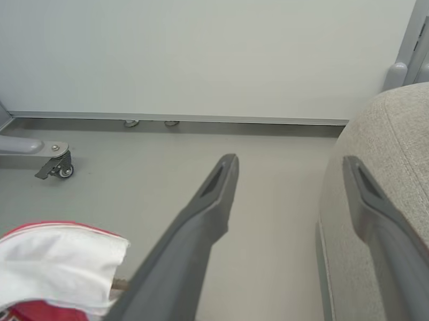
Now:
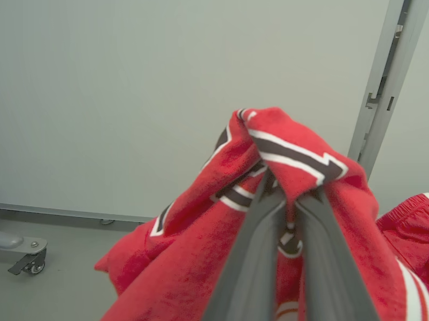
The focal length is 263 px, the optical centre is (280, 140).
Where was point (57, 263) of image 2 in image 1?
[87, 166]
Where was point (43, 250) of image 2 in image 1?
[66, 153]
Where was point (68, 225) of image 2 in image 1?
[92, 129]
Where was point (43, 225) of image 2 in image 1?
[67, 131]
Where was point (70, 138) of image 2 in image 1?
[59, 22]
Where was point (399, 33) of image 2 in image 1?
out of view
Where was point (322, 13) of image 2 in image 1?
out of view
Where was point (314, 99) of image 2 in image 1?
out of view
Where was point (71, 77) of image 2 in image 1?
out of view
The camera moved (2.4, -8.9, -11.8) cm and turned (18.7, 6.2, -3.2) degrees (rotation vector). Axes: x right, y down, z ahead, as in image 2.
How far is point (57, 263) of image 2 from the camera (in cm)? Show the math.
In image 1: (87, 166)
Lens distortion: too large to triangulate
Depth by eye ≈ 65.2 cm
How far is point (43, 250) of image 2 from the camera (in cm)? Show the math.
In image 1: (66, 153)
Lens distortion: too large to triangulate
Depth by eye ≈ 61.3 cm
